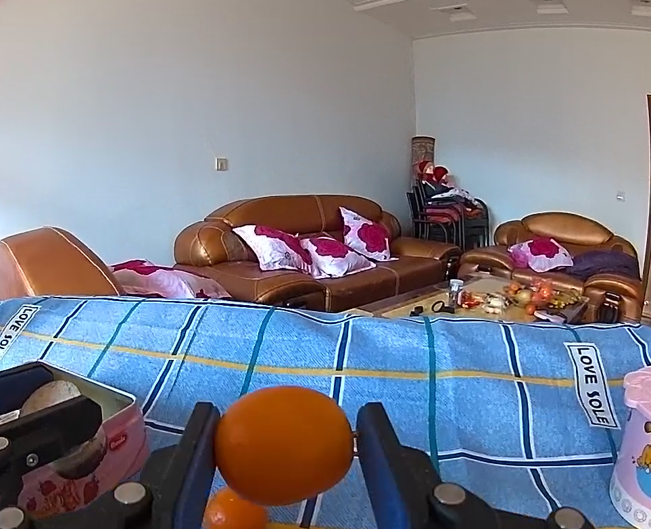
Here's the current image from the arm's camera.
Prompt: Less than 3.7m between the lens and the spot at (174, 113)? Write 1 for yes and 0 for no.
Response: 1

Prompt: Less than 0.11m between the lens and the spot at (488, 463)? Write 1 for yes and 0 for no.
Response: 0

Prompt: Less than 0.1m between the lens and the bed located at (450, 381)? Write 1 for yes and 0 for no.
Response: 0

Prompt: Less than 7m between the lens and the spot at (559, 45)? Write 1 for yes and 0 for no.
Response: 1

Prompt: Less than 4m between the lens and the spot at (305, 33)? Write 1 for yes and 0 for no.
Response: 1

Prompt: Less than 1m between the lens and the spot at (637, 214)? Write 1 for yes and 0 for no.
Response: 0

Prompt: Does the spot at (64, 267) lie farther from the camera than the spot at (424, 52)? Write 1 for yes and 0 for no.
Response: 0

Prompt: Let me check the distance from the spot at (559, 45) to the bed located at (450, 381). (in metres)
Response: 4.36

